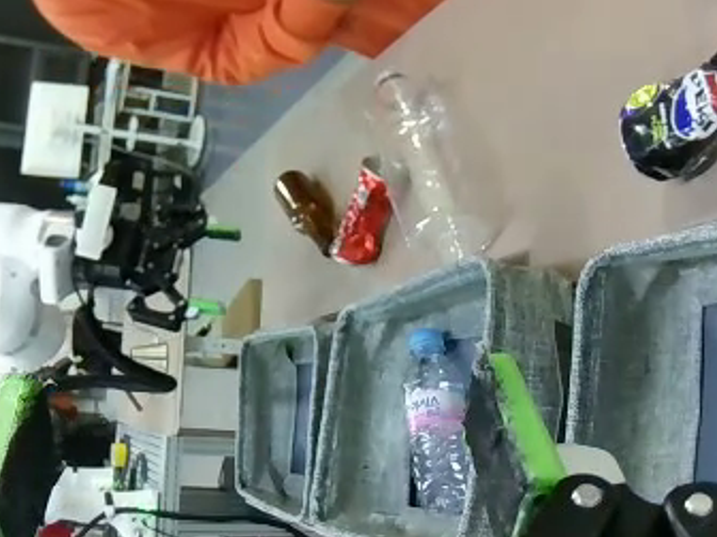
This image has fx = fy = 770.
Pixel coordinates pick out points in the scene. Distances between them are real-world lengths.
<question>Next, the distance between point [193, 446] and point [395, 371].</question>
<answer>1873 millimetres</answer>
<question>distance between point [3, 335] and point [679, 5]?</question>
<answer>736 millimetres</answer>
<question>how far away is point [88, 18] from point [406, 64]</question>
<answer>402 millimetres</answer>
<question>Depth to point [395, 371], please.</question>
<answer>788 millimetres</answer>
<question>Please report the distance between the lens and point [188, 43].</question>
<answer>966 millimetres</answer>
<question>Estimate depth: point [193, 446].</question>
<answer>2502 millimetres</answer>
<question>Quick one: depth of point [679, 5]?</question>
<answer>505 millimetres</answer>
